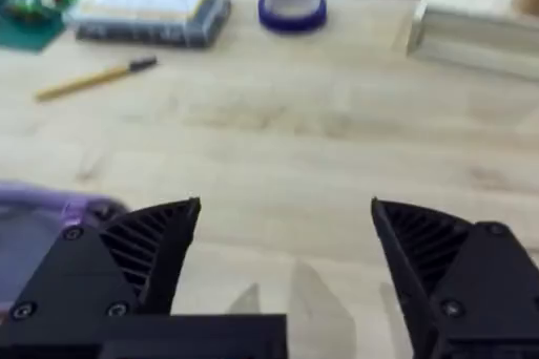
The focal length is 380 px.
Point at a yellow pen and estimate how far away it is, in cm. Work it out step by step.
Location: (138, 65)
Opposite edges: (36, 98), (156, 59)
Size in pixels = √((156 - 36)² + (98 - 59)²) = 126 px
Actual size ≈ 14.6 cm
Distance from the camera = focal length × actual size / size in pixels = 380 × 14.6 / 126 = 44.0 cm
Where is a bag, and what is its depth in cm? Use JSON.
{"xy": [5, 217], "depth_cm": 25.6}
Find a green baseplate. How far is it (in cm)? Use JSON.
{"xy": [9, 35], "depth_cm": 54.0}
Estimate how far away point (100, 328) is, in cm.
10.1
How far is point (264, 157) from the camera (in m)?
0.39
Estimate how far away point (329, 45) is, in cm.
50.4
